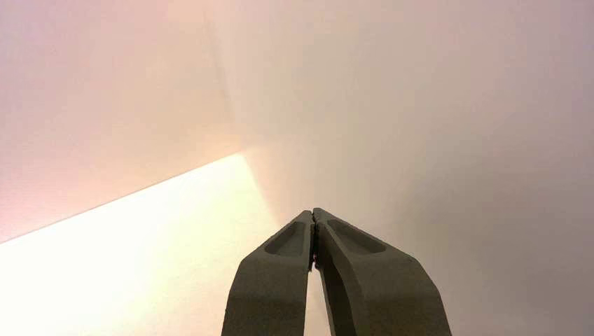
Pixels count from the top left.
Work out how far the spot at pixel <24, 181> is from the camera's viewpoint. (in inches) approximately 19.2 inches
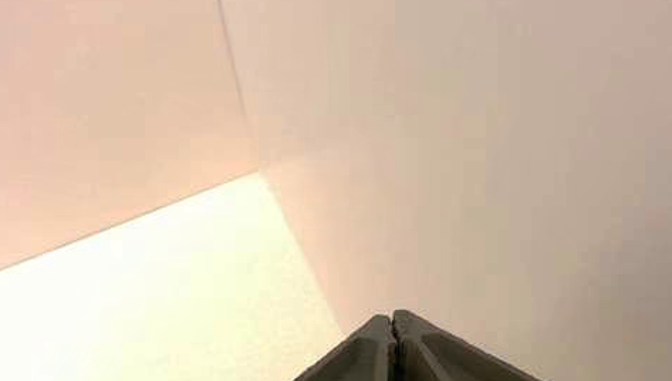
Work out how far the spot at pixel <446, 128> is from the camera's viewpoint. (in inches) approximately 11.3 inches
